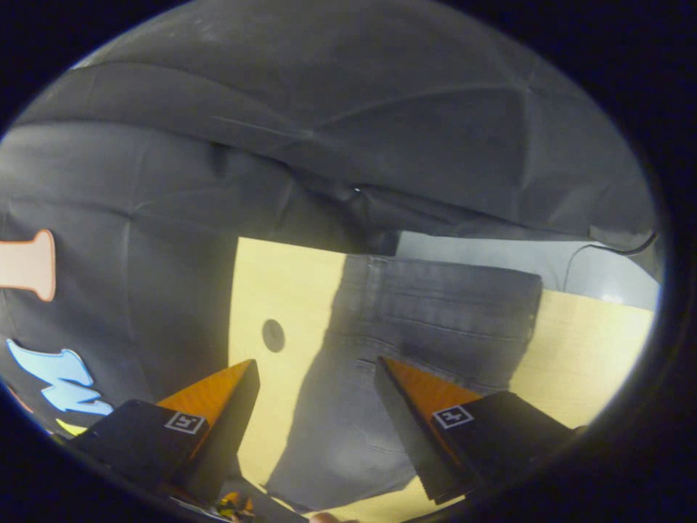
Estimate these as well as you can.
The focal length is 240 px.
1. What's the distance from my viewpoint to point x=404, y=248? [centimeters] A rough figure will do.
105 cm
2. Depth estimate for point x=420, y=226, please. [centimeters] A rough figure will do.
81 cm
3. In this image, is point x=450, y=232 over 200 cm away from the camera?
no
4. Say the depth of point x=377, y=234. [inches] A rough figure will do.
39 in
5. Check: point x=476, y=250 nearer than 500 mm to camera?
no
